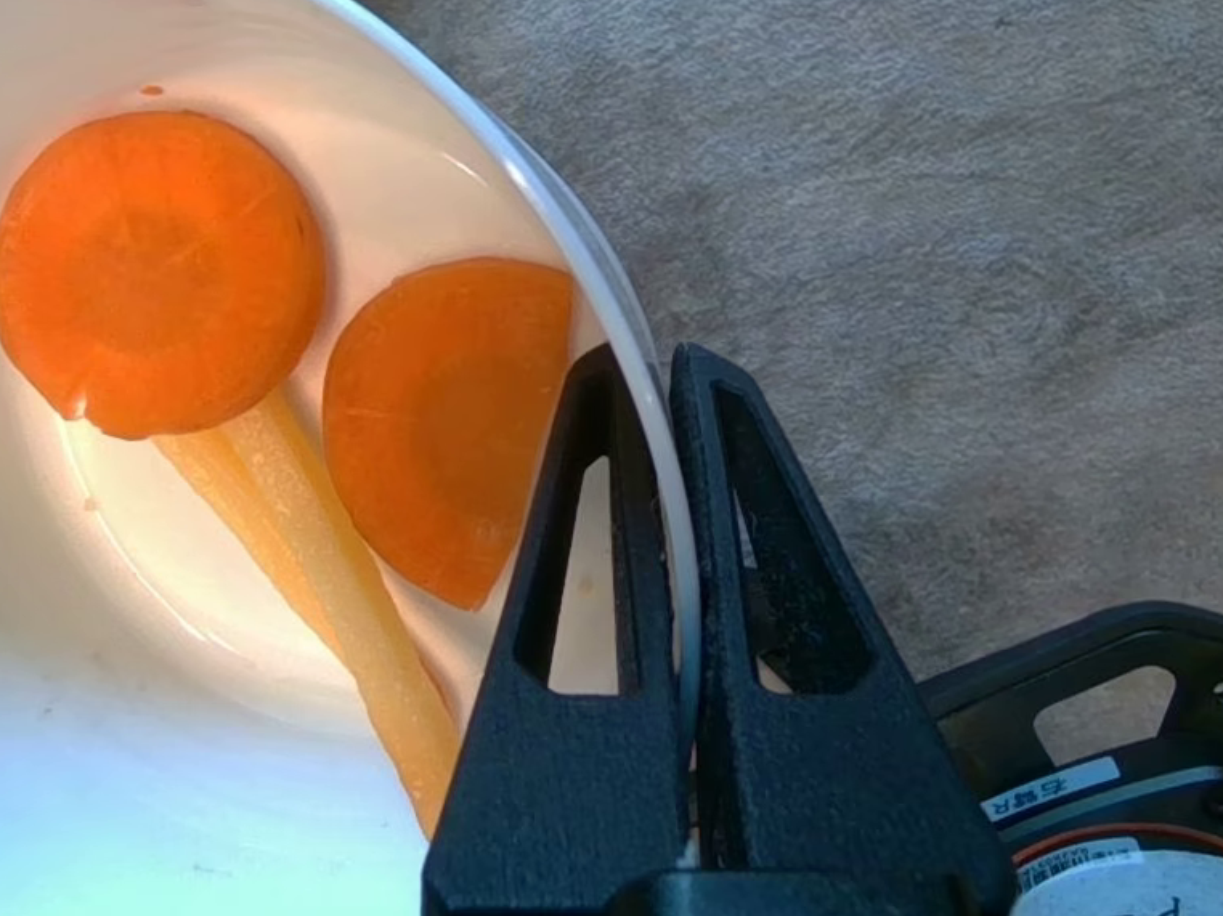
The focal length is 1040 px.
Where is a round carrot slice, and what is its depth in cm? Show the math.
Position in the image: (148, 267)
Edge pixels: (32, 383), (277, 161)
Size in the image = √((277 - 32)² + (383 - 161)²) = 331 px
Actual size ≈ 4.3 cm
Distance = focal length × actual size / size in the image = 1040 × 4.3 / 331 = 13.5 cm
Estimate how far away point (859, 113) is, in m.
0.724
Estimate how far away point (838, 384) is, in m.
0.775
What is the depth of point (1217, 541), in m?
0.761
